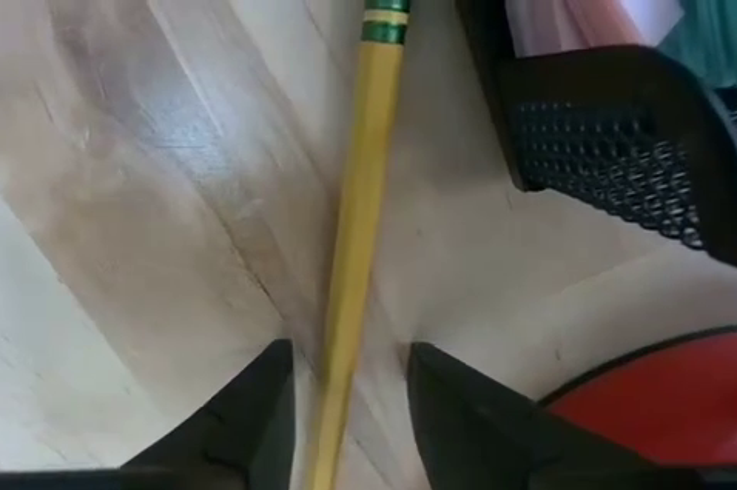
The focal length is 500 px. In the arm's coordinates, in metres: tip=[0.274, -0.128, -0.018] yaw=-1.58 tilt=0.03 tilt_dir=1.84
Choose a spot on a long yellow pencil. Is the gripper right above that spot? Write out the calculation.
Long yellow pencil: pixel (367, 133)
Where the gripper would land: (365, 358)
Gap right in the image ≈ -0.002 m
Gap up in the image ≈ 0.049 m
Image right, in the arm's axes = (cos(yaw), sin(yaw)) = (cos(-1.58), sin(-1.58)) = (-0.009, -1.000)
Image up, in the arm's axes = (-sin(yaw), cos(yaw)) = (1.000, -0.009)
Move = gap right × image right + gap up × image up = -0.002 × (-0.009, -1.000) + 0.049 × (1.000, -0.009) = (0.049, 0.002) m
New position = tip + move = (0.274, -0.128) + (0.049, 0.002) = (0.323, -0.126) m
Length of the move = √(0.049² + 0.002²) = 0.049 m
Lined up (within 0.02 m)? 0.049 ≥ 0.02, so no
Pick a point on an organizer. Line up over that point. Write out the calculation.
Organizer: pixel (589, 102)
Where the gripper would land: (365, 358)
Gap right in the image ≈ 0.025 m
Gap up in the image ≈ 0.054 m
Image right, in the arm's axes = (cos(yaw), sin(yaw)) = (cos(-1.58), sin(-1.58)) = (-0.009, -1.000)
Image up, in the arm's axes = (-sin(yaw), cos(yaw)) = (1.000, -0.009)
Move = gap right × image right + gap up × image up = 0.025 × (-0.009, -1.000) + 0.054 × (1.000, -0.009) = (0.054, -0.025) m
New position = tip + move = (0.274, -0.128) + (0.054, -0.025) = (0.328, -0.153) m
Length of the move = √(0.054² + (-0.025)²) = 0.060 m
Lined up before moving (within 0.02 m)? 0.060 ≥ 0.02, so no
